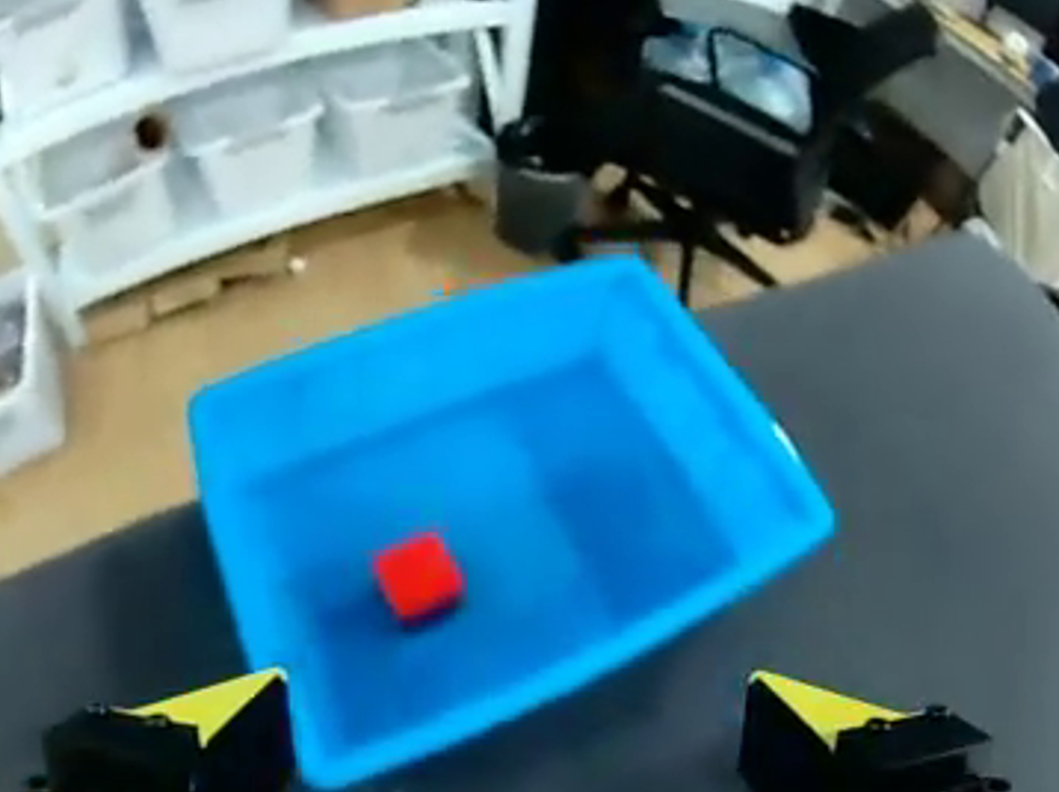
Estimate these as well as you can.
**Question:** How far does the camera sit from the red cube, in inches? A rough figure will do. Digits only.
**Answer:** 10

**Question:** Could a parallel gripper set to 2 inches close around the red cube? Reply YES or NO.
**Answer:** YES

